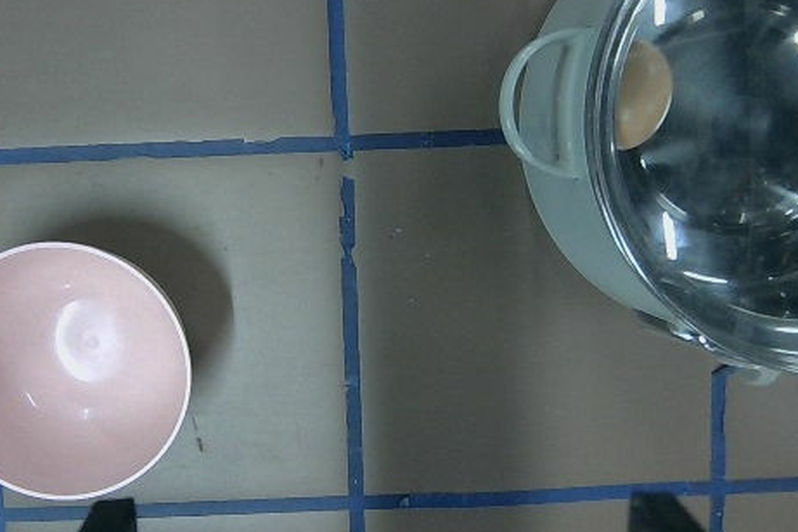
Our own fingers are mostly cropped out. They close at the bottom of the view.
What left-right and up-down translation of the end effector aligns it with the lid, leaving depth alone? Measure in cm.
right by 22.8cm / up by 8.7cm
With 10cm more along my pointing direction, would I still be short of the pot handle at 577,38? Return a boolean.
true
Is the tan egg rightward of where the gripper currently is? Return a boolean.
true
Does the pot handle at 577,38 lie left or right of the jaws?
right
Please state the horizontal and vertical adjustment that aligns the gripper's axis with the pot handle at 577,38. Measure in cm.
right by 11.1cm / up by 12.2cm
